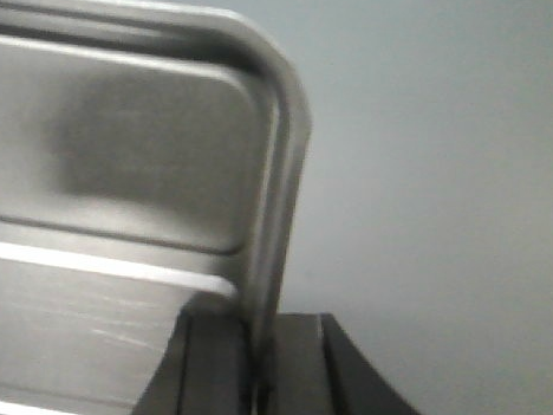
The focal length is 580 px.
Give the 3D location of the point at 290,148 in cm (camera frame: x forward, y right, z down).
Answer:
(10.7, 0.3, -1.1)

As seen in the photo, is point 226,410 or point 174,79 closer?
point 226,410

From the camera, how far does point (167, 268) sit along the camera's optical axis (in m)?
0.123

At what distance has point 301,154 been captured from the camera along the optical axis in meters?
0.107

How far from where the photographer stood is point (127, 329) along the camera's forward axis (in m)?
0.127

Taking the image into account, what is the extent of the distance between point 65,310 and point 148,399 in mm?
48

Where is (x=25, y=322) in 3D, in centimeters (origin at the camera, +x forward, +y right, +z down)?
(12.9, -5.6, 2.6)

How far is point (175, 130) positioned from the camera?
4.37 inches

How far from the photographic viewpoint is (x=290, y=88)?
10.4 cm

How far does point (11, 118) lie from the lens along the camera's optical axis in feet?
0.372

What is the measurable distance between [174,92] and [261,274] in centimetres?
3.9

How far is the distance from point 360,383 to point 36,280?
0.244 feet

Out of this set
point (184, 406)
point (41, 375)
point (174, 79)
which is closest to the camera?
point (184, 406)

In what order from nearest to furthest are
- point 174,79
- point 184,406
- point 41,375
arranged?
point 184,406 < point 174,79 < point 41,375

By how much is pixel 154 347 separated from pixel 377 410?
0.204 ft

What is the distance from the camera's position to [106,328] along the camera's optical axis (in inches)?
5.04

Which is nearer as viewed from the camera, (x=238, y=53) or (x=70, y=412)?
(x=238, y=53)

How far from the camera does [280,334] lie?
4.16 inches

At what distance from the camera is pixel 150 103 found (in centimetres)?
10.9

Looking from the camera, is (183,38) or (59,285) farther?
(59,285)

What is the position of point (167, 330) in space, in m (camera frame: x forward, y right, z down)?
(0.126, -0.024, 0.027)
